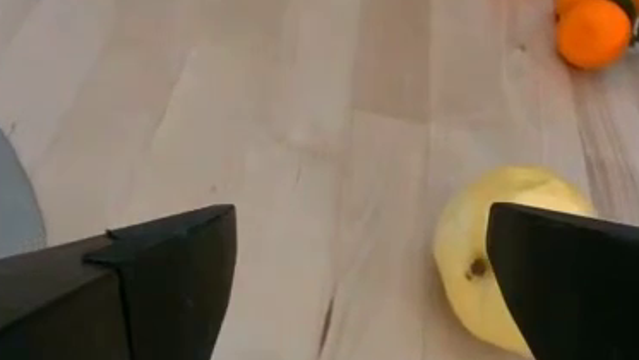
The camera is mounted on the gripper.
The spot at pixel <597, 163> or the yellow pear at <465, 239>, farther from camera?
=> the spot at pixel <597, 163>
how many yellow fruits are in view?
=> There is one yellow fruit.
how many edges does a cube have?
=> A cube has 12 edges.
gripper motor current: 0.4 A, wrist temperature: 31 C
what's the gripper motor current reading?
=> 0.4 A
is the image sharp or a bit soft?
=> A bit soft and blurry
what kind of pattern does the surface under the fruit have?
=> Pale wood grain
